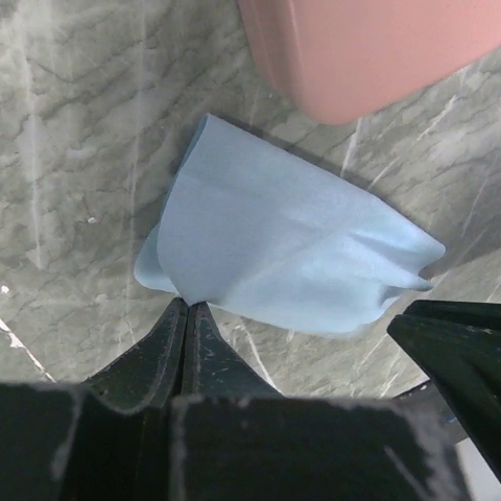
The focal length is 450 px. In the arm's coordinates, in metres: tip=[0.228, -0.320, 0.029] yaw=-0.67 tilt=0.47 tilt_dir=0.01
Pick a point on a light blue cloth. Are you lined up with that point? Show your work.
Light blue cloth: pixel (277, 244)
Spot straight below the gripper: (175, 276)
Offset right in the image ≈ 0.034 m
Offset up in the image ≈ 0.013 m
Image right, in the arm's axes = (cos(yaw), sin(yaw)) = (cos(-0.67), sin(-0.67)) = (0.784, -0.621)
Image up, in the arm's axes = (-sin(yaw), cos(yaw)) = (0.621, 0.784)
Move = offset right × image right + offset up × image up = 0.034 × (0.784, -0.621) + 0.013 × (0.621, 0.784) = (0.035, -0.011) m
New position = tip + move = (0.228, -0.320) + (0.035, -0.011) = (0.263, -0.331) m
Length of the move = √(0.035² + (-0.011)²) = 0.037 m
Lined up (within 0.02 m)? 0.037 ≥ 0.02, so no
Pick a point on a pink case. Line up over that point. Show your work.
Pink case: pixel (348, 52)
Spot straight below the gripper: (175, 276)
Offset right in the image ≈ 0.035 m
Offset up in the image ≈ 0.079 m
Image right, in the arm's axes = (cos(yaw), sin(yaw)) = (cos(-0.67), sin(-0.67)) = (0.784, -0.621)
Image up, in the arm's axes = (-sin(yaw), cos(yaw)) = (0.621, 0.784)
Move = offset right × image right + offset up × image up = 0.035 × (0.784, -0.621) + 0.079 × (0.621, 0.784) = (0.076, 0.040) m
New position = tip + move = (0.228, -0.320) + (0.076, 0.040) = (0.304, -0.280) m
Length of the move = √(0.076² + 0.040²) = 0.086 m
Already lined up (within 0.02 m)? 0.086 ≥ 0.02, so no
